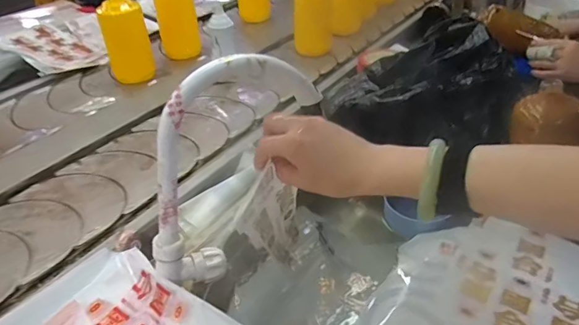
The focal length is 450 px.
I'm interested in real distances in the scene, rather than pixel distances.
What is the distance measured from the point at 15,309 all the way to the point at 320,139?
1.298ft

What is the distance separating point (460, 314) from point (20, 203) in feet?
2.05

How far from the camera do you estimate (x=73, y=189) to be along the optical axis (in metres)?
0.70

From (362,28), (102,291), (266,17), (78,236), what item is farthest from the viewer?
(266,17)

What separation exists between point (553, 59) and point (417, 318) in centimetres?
68.7

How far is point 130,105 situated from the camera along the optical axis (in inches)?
36.90

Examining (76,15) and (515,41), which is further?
(76,15)

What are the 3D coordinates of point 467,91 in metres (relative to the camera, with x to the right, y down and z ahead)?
(0.290, -0.116, 0.740)

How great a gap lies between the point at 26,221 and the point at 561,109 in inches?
28.91

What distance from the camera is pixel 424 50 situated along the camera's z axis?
2.690ft

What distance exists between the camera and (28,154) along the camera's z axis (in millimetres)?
800

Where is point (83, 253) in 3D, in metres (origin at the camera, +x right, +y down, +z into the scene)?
(-0.270, 0.119, 0.596)

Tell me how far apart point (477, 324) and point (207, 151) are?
49.6 centimetres

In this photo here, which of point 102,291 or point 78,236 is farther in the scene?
point 78,236

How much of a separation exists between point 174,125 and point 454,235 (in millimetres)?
400

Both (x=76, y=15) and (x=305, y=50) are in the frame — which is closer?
(x=305, y=50)

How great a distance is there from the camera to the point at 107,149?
0.79m

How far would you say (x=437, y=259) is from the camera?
57.5 centimetres

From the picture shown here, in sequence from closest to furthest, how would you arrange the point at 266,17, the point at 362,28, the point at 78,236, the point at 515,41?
the point at 78,236
the point at 515,41
the point at 362,28
the point at 266,17

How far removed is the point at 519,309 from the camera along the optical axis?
0.52 meters

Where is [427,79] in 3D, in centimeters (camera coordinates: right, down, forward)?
(24.1, -14.5, 79.2)

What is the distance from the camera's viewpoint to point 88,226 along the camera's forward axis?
0.64 metres

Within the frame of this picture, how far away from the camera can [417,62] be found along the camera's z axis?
0.82 meters
